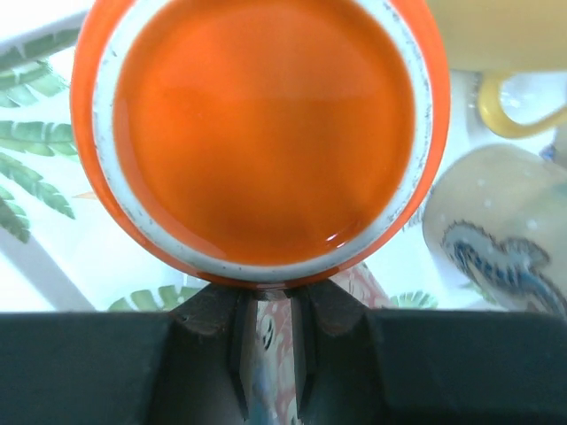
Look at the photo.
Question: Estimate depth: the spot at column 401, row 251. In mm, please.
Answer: It's roughly 255 mm from the lens.

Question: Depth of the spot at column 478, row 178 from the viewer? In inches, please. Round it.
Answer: That's 8 in.

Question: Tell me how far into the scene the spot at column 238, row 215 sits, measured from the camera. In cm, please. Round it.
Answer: The spot at column 238, row 215 sits about 8 cm away.

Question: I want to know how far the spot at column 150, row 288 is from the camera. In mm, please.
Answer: About 225 mm.

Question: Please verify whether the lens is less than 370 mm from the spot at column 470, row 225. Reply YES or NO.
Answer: YES

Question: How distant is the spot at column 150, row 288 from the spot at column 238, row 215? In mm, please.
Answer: Estimated: 168 mm.

